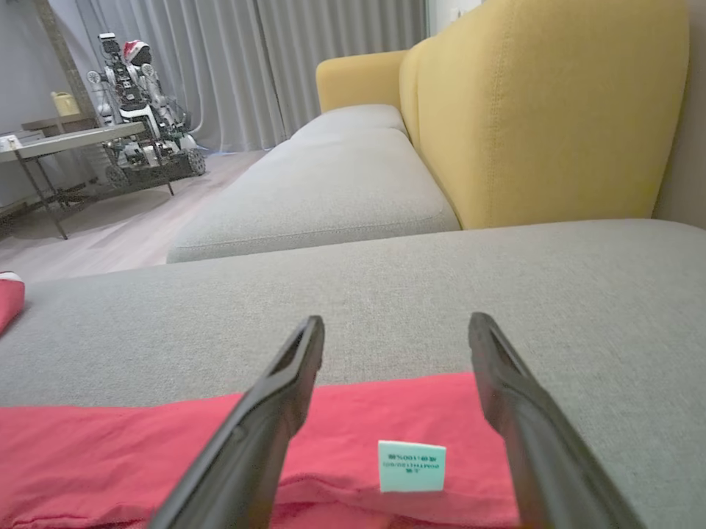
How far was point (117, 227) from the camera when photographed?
6.771ft

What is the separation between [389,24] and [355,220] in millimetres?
3289

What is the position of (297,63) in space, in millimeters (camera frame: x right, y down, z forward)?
(-486, -1792, 3449)

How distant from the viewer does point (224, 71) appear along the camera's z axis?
3528 mm

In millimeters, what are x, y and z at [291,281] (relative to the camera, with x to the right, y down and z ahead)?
(-63, 19, 389)

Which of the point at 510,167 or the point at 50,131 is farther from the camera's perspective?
the point at 50,131

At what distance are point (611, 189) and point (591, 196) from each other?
0.031 meters

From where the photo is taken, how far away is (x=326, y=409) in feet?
0.622

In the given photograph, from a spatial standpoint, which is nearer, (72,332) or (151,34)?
(72,332)

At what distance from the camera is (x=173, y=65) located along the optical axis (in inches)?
139.41

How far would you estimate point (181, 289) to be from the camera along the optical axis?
41.8 centimetres

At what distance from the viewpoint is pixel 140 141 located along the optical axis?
2.795 metres

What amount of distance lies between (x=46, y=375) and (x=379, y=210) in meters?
0.506

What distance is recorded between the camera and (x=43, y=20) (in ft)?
9.337

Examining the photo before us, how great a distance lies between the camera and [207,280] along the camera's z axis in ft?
1.417

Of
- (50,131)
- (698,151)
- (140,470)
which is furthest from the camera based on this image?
(50,131)

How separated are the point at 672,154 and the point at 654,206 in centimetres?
8.6

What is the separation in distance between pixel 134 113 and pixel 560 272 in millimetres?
3032

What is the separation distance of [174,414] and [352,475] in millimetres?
117

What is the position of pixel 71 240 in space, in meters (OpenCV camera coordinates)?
(-1.414, -0.117, 1.965)

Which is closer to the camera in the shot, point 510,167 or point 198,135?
point 510,167

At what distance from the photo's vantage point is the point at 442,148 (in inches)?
33.56

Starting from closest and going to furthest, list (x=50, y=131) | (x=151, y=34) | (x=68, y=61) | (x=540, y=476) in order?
(x=540, y=476) < (x=50, y=131) < (x=68, y=61) < (x=151, y=34)
